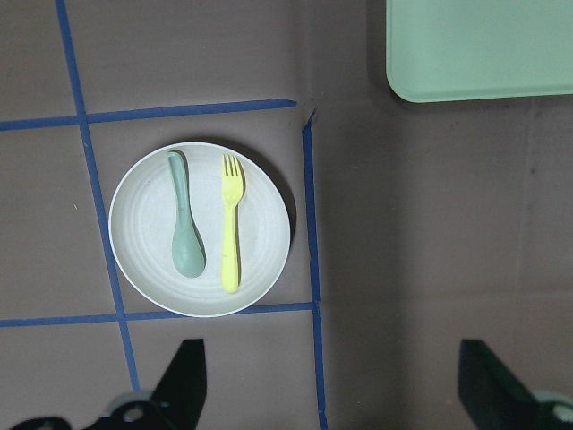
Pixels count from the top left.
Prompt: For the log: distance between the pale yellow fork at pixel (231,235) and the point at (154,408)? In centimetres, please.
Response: 36.6

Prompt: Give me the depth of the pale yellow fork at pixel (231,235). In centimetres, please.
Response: 47.2

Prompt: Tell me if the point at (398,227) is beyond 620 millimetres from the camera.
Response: no

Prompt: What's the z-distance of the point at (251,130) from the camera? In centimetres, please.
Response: 45.3

